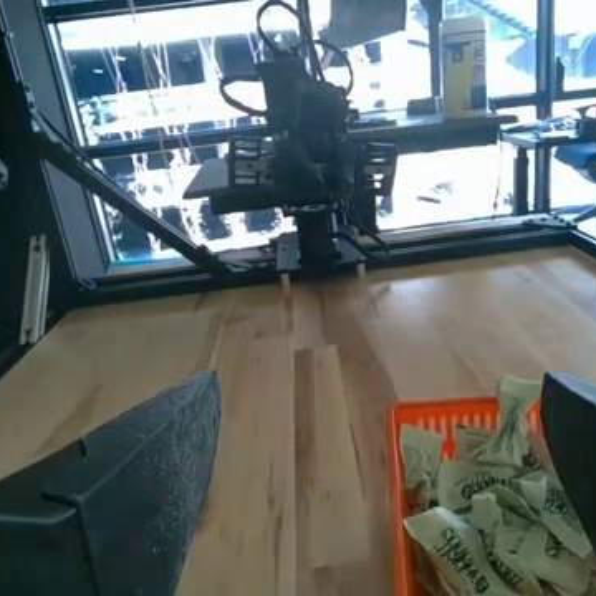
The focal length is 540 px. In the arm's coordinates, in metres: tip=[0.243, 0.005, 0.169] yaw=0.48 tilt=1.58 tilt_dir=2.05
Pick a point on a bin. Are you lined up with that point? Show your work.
Bin: at (462, 480)
Going straight down, the gripper lands: below the image
Offset right in the image: about 0.041 m
Offset up in the image: about 0.148 m
Image right, in the arm's axes = (cos(yaw), sin(yaw)) = (cos(0.48), sin(0.48)) = (0.887, 0.462)
Image up, in the arm's axes = (-sin(yaw), cos(yaw)) = (-0.462, 0.887)
Move = offset right * image right + offset up * image up = 0.041 * (0.887, 0.462) + 0.148 * (-0.462, 0.887) = (-0.032, 0.150) m
Goal = tip + move = (0.243, 0.005) + (-0.032, 0.150) = (0.211, 0.155) m
Length of the move = sqrt((-0.032)^2 + 0.150^2) = 0.153 m
Lined up (within 0.02 m)? 0.153 >= 0.02, so no
